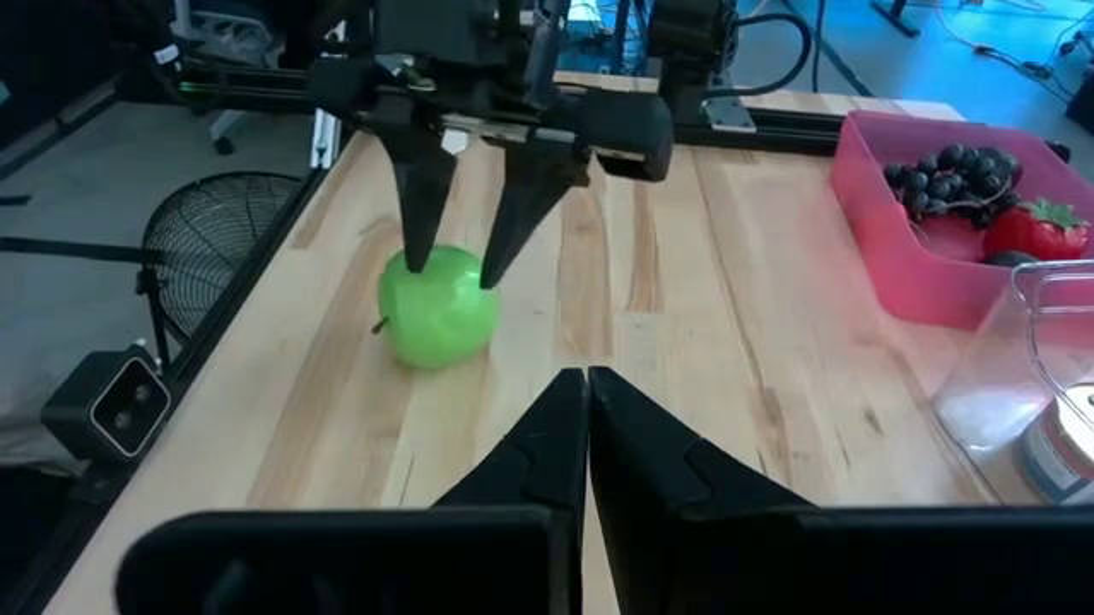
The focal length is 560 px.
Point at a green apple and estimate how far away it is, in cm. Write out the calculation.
Position in the image: (438, 313)
Edge pixels: (380, 315), (498, 298)
Size in the image = √((498 − 380)² + (315 − 298)²) = 119 px
True size ≈ 7.4 cm
Distance = focal length × true size / size in the image = 560 × 7.4 / 119 = 34.8 cm
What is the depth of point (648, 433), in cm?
7.6
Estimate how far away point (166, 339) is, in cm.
118.7
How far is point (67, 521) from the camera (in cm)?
28.5
